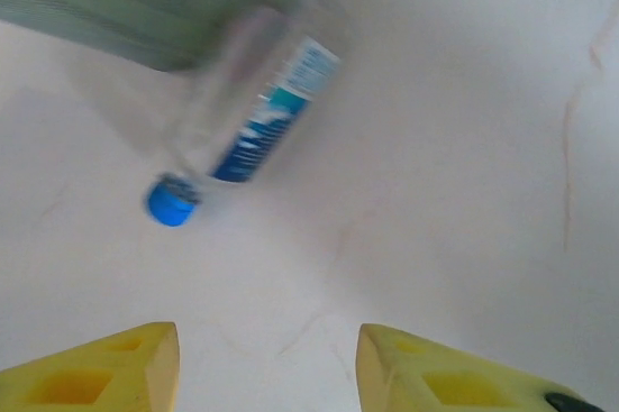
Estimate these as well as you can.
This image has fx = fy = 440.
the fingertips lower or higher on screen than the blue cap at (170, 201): lower
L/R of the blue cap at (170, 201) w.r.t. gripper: left
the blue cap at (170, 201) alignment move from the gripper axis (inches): 2.3 to the left, then 2.2 down
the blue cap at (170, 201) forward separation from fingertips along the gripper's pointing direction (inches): 6.6
